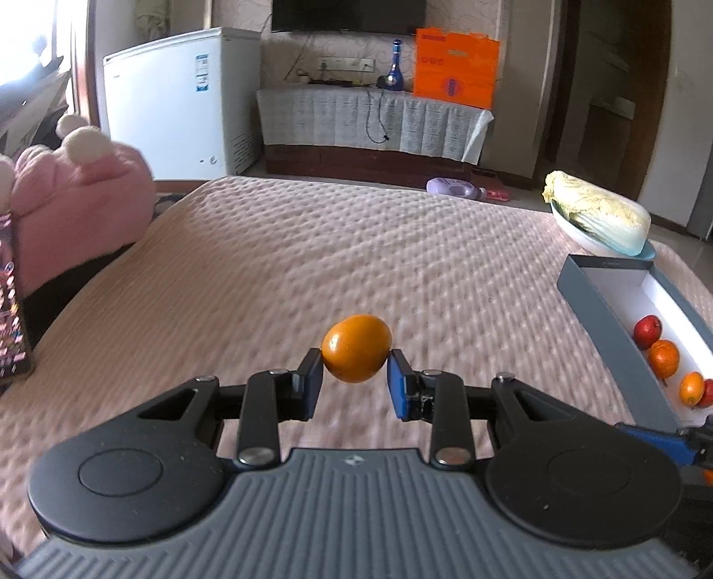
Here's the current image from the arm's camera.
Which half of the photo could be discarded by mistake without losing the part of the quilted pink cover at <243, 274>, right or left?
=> right
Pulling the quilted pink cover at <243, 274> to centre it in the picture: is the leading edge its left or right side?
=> right
